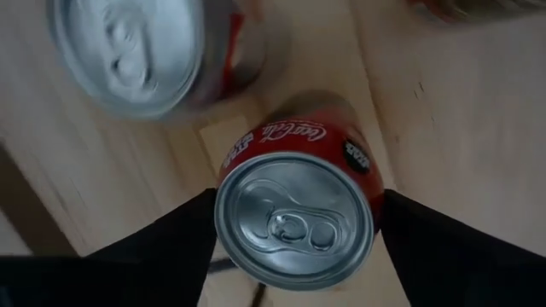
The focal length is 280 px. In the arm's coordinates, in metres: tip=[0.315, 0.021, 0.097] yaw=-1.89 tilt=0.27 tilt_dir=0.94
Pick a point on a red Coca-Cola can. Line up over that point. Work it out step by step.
Red Coca-Cola can: pixel (294, 213)
Going straight down, the gripper lands at: (300, 203)
Error right in the image ≈ 0.001 m
Error up in the image ≈ 0.006 m, ignoring height (the point only appears below the landing spot because of the viewpoint)
Image right, in the arm's axes = (cos(yaw), sin(yaw)) = (cos(-1.89), sin(-1.89)) = (-0.314, -0.949)
Image up, in the arm's axes = (-sin(yaw), cos(yaw)) = (0.949, -0.314)
Move = error right × image right + error up × image up = 0.001 × (-0.314, -0.949) + 0.006 × (0.949, -0.314) = (0.005, -0.003) m
Goal = tip + move = (0.315, 0.021) + (0.005, -0.003) = (0.320, 0.018) m
Length of the move = √(0.005² + (-0.003)²) = 0.006 m
Already lined up (within 0.02 m)? 0.006 < 0.02, so yes
